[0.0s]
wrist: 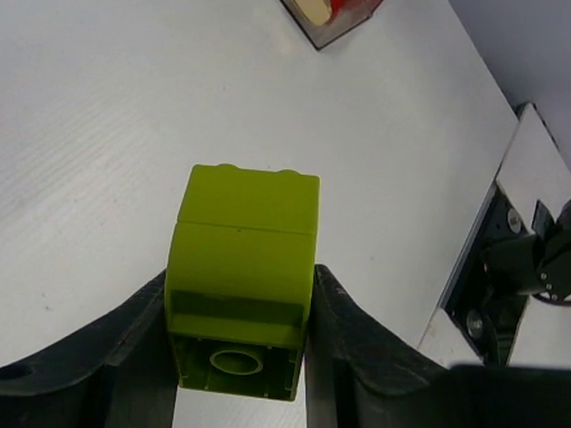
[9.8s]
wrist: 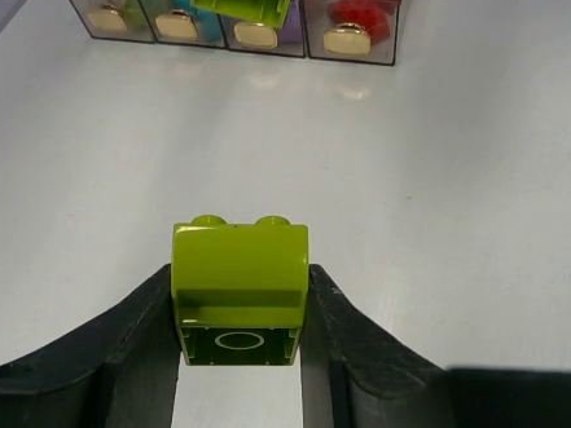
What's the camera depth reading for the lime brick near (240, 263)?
4.5in.
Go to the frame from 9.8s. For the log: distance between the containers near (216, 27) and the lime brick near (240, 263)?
15.6in.
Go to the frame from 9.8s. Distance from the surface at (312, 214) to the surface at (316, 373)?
11.2in.
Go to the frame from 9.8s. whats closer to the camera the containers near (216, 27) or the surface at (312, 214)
The surface at (312, 214).
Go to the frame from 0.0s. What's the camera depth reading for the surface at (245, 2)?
16.5in.
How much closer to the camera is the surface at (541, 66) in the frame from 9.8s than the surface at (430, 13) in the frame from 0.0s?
7.3in.
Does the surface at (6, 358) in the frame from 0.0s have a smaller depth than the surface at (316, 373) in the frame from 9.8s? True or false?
False.
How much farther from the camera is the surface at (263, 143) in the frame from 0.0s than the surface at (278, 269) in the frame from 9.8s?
11.2in.
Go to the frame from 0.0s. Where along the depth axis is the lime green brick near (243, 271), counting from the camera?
4.1in.
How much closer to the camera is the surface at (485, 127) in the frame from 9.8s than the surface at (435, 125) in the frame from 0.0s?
6.5in.
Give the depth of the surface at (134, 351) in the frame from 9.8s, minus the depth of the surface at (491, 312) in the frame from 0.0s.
-18.1in.
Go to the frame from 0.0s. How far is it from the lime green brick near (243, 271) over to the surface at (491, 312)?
19.9in.
